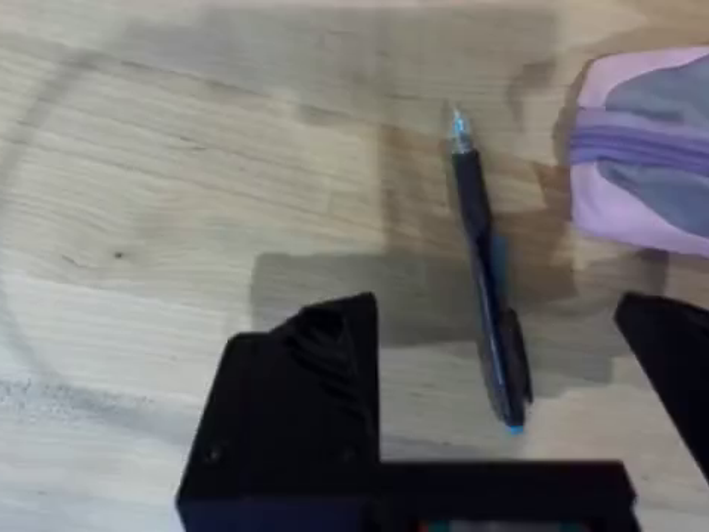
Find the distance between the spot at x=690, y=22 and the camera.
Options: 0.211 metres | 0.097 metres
0.211 metres
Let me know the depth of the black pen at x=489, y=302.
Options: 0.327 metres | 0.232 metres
0.232 metres
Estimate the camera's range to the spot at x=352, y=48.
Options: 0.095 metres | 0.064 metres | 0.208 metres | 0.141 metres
0.208 metres
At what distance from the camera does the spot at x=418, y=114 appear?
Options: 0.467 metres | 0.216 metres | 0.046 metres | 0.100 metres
0.216 metres
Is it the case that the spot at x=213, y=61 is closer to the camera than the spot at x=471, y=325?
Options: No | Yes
Yes
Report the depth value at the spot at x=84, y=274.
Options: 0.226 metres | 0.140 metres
0.226 metres
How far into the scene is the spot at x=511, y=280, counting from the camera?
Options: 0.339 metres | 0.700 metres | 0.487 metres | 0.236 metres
0.236 metres
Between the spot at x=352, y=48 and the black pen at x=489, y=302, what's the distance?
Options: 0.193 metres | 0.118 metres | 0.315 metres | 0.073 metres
0.118 metres
